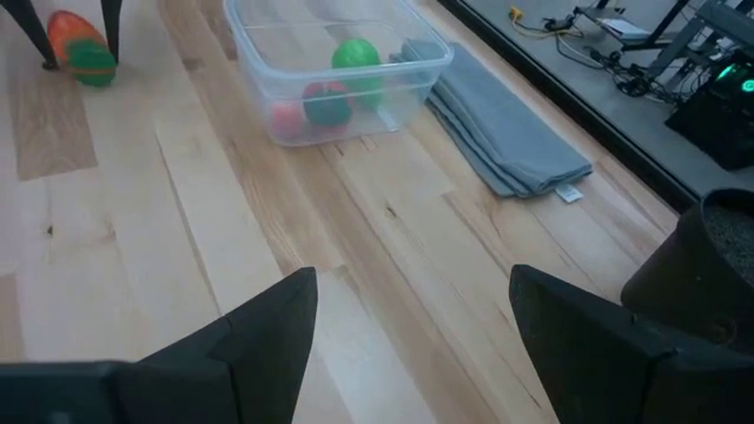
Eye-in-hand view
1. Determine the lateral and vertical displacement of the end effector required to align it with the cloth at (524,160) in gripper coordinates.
134 mm to the right; 27 mm down
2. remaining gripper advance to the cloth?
Approximately 278 mm
